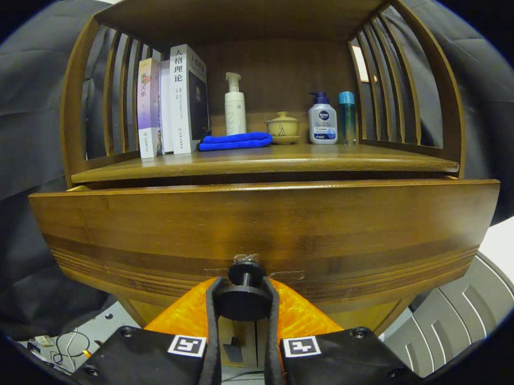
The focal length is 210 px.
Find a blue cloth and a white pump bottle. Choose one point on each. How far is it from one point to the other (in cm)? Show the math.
Blue cloth: pixel (250, 140), depth ≈ 38.0 cm
White pump bottle: pixel (233, 98), depth ≈ 40.0 cm
Difference in the image plane ≈ 12.5 cm
Depth difference = 40.0 - 38.0 = 2.0 cm
Distance = √(difference in the image plane² + depth difference²) = √(12.5² + 2.0²) = 12.7 cm
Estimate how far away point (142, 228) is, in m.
0.152
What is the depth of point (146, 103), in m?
0.324
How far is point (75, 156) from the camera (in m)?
0.231
